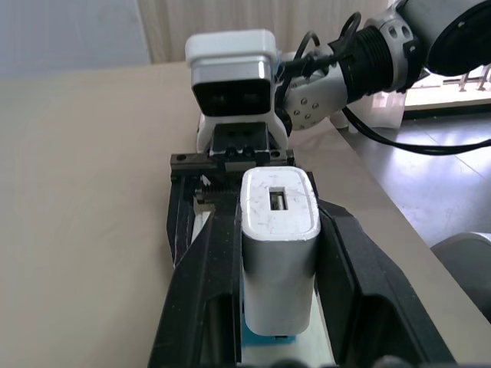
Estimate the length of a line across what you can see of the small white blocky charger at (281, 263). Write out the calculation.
True size: about 5.9 cm
Endpoints: (278, 166), (284, 335)
Apparent size = sqrt((284 - 278)^2 + (335 - 166)^2) = 169 px
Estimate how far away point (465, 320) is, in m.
0.162
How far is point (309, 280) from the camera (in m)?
0.091
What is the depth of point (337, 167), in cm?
28.8
